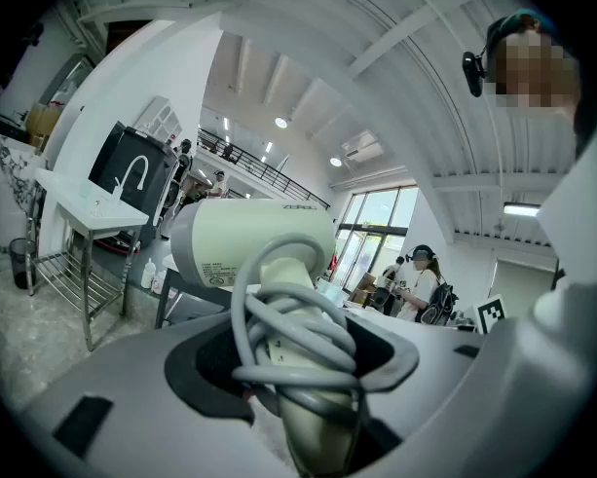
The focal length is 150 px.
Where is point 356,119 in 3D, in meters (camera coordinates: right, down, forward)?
(2.112, -4.292, 4.206)

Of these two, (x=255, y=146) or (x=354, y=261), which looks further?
(x=255, y=146)

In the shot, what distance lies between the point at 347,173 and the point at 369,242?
3.809 meters

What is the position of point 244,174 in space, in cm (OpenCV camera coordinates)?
(-229.5, -277.6, 580.2)

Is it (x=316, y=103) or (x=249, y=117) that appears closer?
(x=316, y=103)

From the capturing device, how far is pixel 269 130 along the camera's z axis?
6067 mm

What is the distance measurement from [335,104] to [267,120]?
3345 mm

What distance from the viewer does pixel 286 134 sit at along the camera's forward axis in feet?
20.552

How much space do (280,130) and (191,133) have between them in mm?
4763

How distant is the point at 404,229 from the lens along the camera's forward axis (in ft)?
13.315

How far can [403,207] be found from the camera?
14.343ft

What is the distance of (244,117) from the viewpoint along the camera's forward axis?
5.444m

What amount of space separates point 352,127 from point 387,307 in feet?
20.219

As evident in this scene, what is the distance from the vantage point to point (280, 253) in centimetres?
10.1

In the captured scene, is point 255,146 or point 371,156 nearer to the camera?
point 371,156

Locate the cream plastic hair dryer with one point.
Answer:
[252,245]

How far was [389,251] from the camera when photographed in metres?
4.345

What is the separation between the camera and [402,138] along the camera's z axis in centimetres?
133.3
